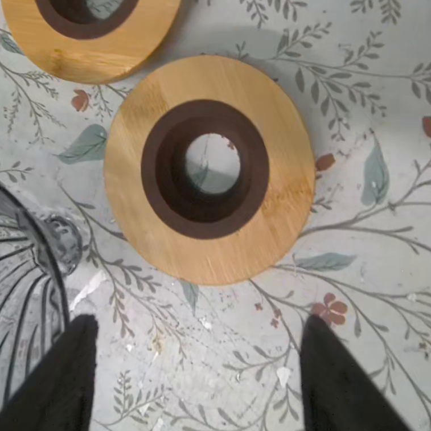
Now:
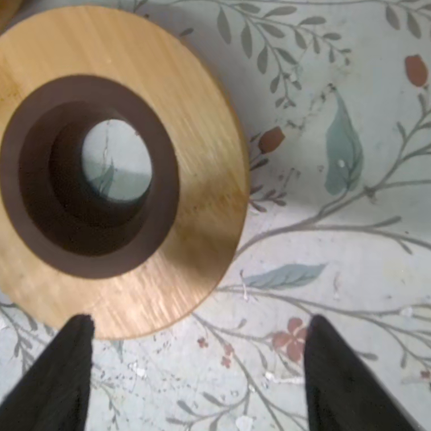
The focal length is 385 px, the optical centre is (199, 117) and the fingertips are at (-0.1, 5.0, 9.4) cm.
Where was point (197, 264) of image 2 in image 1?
[275, 237]
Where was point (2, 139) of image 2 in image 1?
[148, 136]
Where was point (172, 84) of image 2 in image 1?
[272, 115]
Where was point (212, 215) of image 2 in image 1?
[289, 204]
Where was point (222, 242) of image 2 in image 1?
[293, 224]
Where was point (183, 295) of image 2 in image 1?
[261, 259]
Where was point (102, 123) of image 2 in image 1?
[204, 136]
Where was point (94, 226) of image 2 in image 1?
[198, 205]
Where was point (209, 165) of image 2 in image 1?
[290, 171]
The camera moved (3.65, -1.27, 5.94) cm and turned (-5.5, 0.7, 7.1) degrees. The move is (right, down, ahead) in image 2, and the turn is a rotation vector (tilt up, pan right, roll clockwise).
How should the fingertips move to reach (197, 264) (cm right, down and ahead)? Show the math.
Same point in image 1: (275, 237)
Lens distortion: small
Corrected for the turn = (275, 237) rotated by (5.5, -0.7, -7.1) degrees = (280, 188)
Parallax in x = 280 - 197 = 83 px
Pixels from centre = 280 - 199 = 81 px
Depth = (focal length * move right - pixels from centre * move ahead) / parallax = (385 * 3.65 - 81 * 5.94) / 83 = (1405.25 - 481.14) / 83 = 924.11 / 83 = 11.1 cm
Right of the camera: about -0.1 cm
Down from the camera: about 4.0 cm
From the fingertips = (right, down, depth) - fingertips = (-0.1, 4.0, 11.1) - (-0.1, 5.0, 9.4) = (0.0, -1.0, 1.7) cm
Between the fingers? no
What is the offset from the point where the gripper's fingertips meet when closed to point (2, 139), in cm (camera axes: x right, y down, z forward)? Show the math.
Same point in image 1: (148, 136)
Lens distortion: small
Corrected for the turn = (148, 136) rotated by (5.5, -0.7, -7.1) degrees = (144, 106)
Parallax in x = 144 - 2 = 142 px
Pixels from centre = 144 - 199 = -55 px
Depth = (focal length * move right - pixels from centre * move ahead) / parallax = (385 * 3.65 - (-55) * 5.94) / 142 = (1405.25 - (-326.7)) / 142 = 1731.95 / 142 = 12.2 cm
Right of the camera = (x - centre x) * depth / focal length = (2 - 199) * 12.2 / 385 = -6.2 cm
Down from the camera = (y - centre y) * depth / focal length = (139 - 117) * 12.2 / 385 = 0.7 cm
From the fingertips = (right, down, depth) - fingertips = (-6.2, 0.7, 12.2) - (-0.1, 5.0, 9.4) = (-6.1, -4.3, 2.8) cm
Between the fingers? no
